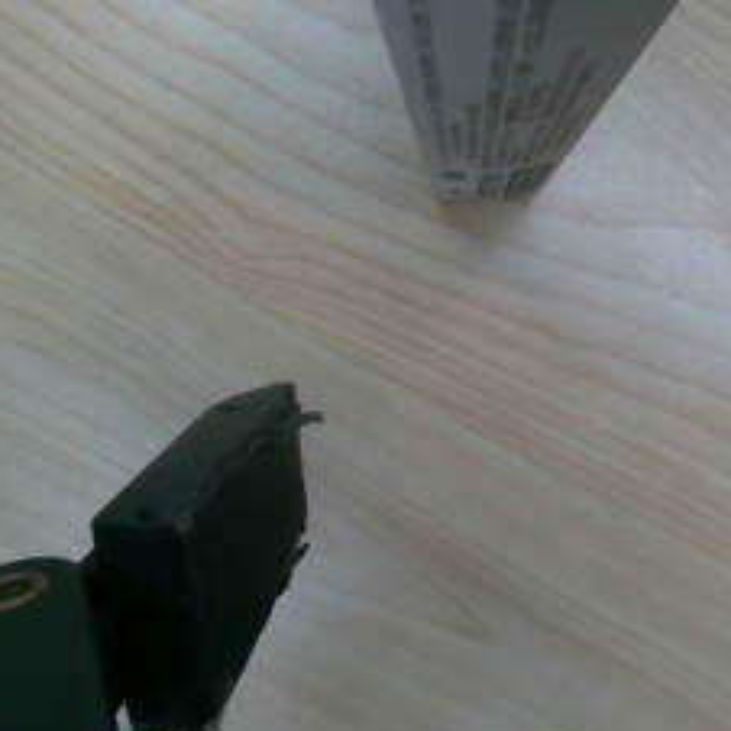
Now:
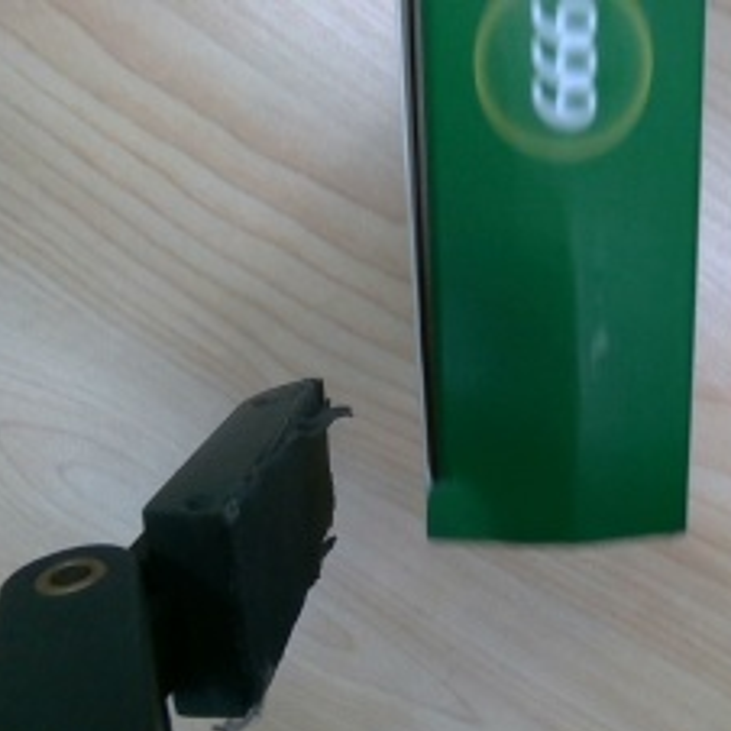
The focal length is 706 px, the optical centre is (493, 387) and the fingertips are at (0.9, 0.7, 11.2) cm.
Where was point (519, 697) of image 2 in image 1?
[532, 603]
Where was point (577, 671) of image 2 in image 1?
[598, 568]
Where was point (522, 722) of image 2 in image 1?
[537, 634]
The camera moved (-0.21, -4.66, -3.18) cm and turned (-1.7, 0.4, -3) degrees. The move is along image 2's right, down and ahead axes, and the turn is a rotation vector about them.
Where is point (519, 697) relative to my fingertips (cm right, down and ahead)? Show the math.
Match in image 1: (532, 603)
Lens distortion: small
Corrected for the turn = (532, 603) rotated by (1.7, -0.4, 3) degrees = (516, 582)
Disparity in y = 582 - 697 = -115 px
Pixels from centre = 582 - 387 = 195 px
Depth = (focal length · move down - pixels from centre · move ahead) / disparity = (706 · (-4.66) - 195 · (-3.18)) / (-115) = (-3289.96 - (-620.1)) / (-115) = -2669.86 / (-115) = 23.2 cm
Right of the camera = (x - centre x) · depth / focal length = (519 - 493) · 23.2 / 706 = 0.9 cm
Down from the camera = (y - centre y) · depth / focal length = (697 - 387) · 23.2 / 706 = 10.2 cm
From the fingertips = (right, down, depth) - fingertips = (0.9, 10.2, 23.2) - (0.9, 0.7, 11.2) = (0.0, 9.5, 12.0) cm
Between the fingers? no
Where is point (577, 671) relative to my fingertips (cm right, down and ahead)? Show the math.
Match in image 1: (598, 568)
Lens distortion: small
Corrected for the turn = (598, 568) rotated by (1.7, -0.4, 3) degrees = (583, 551)
Disparity in y = 551 - 671 = -120 px
Pixels from centre = 551 - 387 = 164 px
Depth = (focal length · move down - pixels from centre · move ahead) / disparity = (706 · (-4.66) - 164 · (-3.18)) / (-120) = (-3289.96 - (-521.52)) / (-120) = -2768.44 / (-120) = 23.1 cm
Right of the camera = (x - centre x) · depth / focal length = (577 - 493) · 23.1 / 706 = 2.7 cm
Down from the camera = (y - centre y) · depth / focal length = (671 - 387) · 23.1 / 706 = 9.3 cm
From the fingertips = (right, down, depth) - fingertips = (2.7, 9.3, 23.1) - (0.9, 0.7, 11.2) = (1.8, 8.6, 11.9) cm
Between the fingers? no
